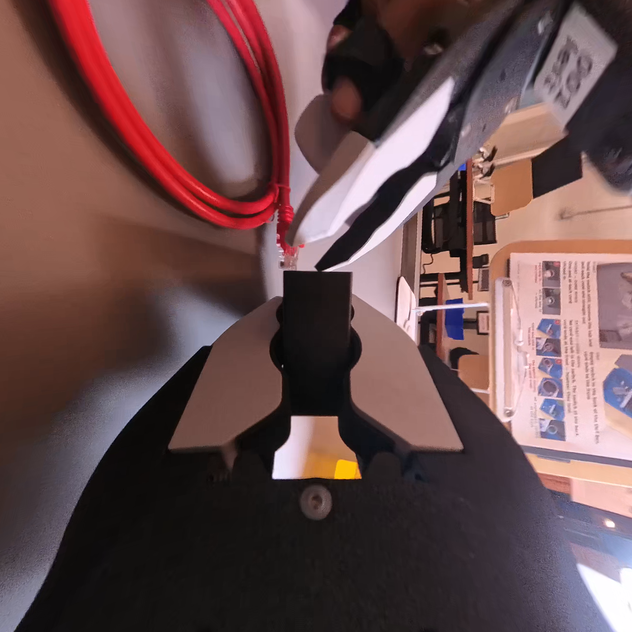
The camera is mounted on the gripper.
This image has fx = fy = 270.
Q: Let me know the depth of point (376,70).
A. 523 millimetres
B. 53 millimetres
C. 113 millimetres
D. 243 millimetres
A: C
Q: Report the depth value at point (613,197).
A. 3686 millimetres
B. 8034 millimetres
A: A
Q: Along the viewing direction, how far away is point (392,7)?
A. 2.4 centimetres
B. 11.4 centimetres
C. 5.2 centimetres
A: B
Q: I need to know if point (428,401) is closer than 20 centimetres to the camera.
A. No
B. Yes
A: B
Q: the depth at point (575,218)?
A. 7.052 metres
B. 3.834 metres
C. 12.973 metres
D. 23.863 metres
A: B
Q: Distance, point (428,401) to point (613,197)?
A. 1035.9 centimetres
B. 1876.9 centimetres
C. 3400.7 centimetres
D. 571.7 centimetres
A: D
